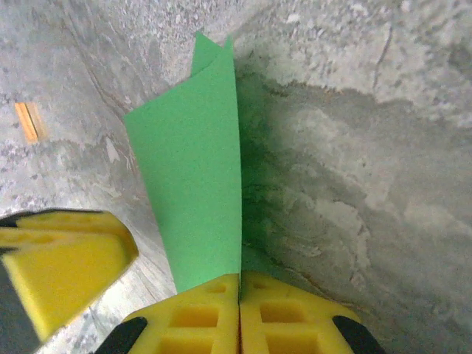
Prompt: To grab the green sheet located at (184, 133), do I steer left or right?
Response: Left

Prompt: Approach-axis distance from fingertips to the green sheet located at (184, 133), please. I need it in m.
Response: Approximately 0.037 m

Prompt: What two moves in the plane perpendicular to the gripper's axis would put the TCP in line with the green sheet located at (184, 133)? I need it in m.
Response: Left 0.021 m / up 0.040 m

